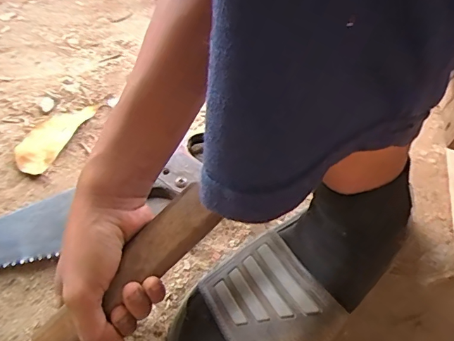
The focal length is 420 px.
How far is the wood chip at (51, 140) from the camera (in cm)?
46.6
